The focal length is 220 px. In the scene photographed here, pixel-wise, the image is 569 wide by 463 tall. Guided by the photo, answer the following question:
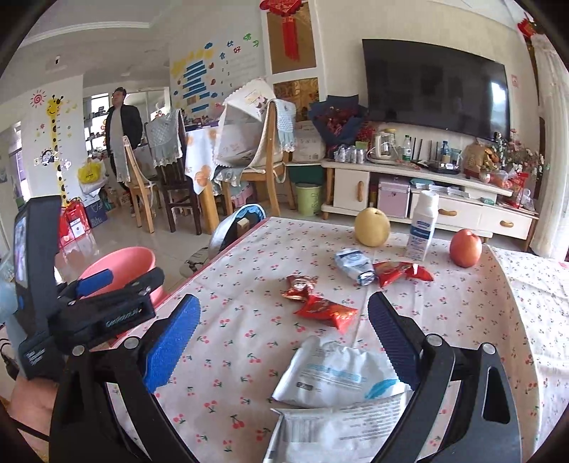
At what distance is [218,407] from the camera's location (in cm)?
17.4

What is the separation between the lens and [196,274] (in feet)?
1.322

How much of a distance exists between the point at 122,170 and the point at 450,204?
2555mm

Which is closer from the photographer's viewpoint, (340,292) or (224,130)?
(340,292)

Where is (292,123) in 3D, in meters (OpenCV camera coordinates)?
(0.045, -0.817, 1.447)

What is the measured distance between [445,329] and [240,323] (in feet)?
0.977

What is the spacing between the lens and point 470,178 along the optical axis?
3.451 ft

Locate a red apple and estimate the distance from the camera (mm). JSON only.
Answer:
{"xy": [466, 248], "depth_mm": 324}

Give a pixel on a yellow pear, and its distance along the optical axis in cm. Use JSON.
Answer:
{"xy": [372, 226], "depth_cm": 42.2}

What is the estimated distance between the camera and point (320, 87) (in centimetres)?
145.4

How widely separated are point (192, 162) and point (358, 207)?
3.806 feet

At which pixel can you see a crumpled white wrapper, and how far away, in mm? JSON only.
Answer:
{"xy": [338, 370], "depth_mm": 197}

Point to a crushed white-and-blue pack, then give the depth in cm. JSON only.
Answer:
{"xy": [356, 265], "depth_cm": 36.0}

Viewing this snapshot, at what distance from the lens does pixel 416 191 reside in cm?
122.5

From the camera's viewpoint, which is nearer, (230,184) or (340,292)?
(340,292)

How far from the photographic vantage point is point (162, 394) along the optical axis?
0.582 feet

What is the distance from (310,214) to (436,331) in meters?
1.533

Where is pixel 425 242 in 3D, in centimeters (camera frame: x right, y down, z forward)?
(27.0, 1.4, 36.4)

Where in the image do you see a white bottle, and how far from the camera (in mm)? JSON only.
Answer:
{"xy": [421, 228], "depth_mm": 359}

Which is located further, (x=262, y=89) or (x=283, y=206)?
(x=283, y=206)

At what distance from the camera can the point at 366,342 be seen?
24.3 centimetres

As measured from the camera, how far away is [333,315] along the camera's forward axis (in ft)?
0.848
